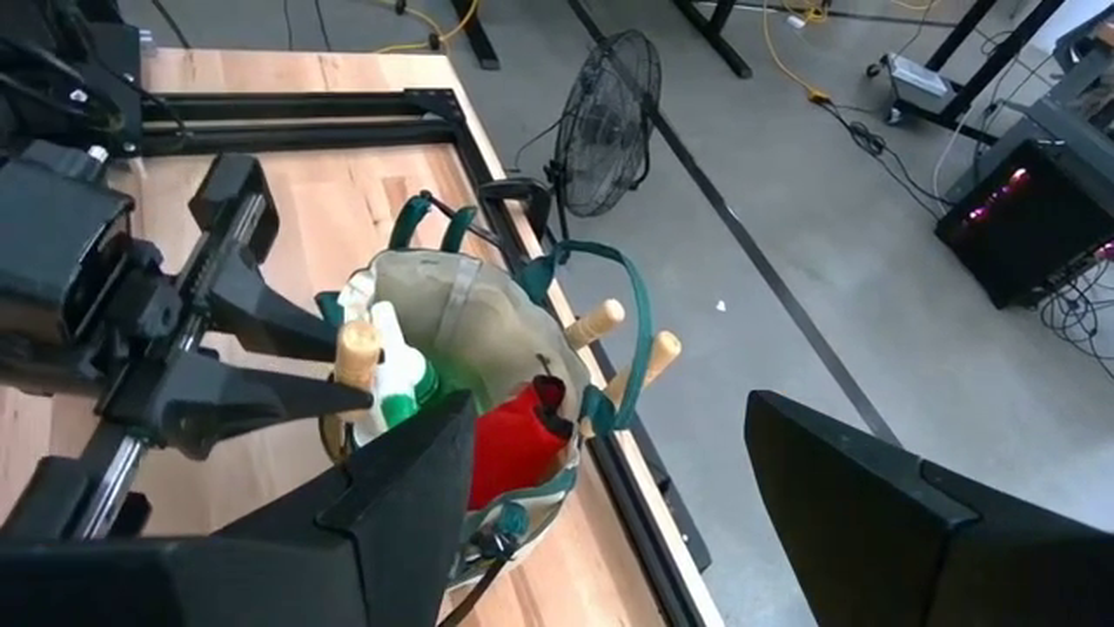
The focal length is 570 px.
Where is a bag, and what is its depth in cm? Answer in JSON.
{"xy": [477, 323], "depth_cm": 40.5}
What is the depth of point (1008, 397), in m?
1.962
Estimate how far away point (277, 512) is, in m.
0.061
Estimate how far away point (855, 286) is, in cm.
212.2
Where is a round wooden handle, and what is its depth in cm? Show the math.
Position in the image: (604, 316)
Opposite edges: (570, 341), (622, 306)
Size in pixels = √((622 - 570)² + (341 - 306)²) = 63 px
True size ≈ 4.1 cm
Depth = focal length · true size / size in pixels = 570 · 4.1 / 63 = 37.1 cm
